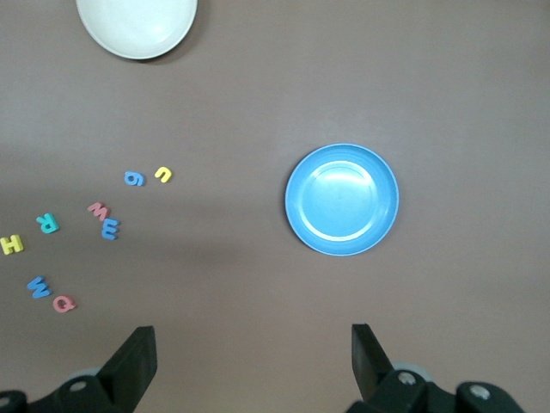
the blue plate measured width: 19.7 cm
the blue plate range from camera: 59.7 cm
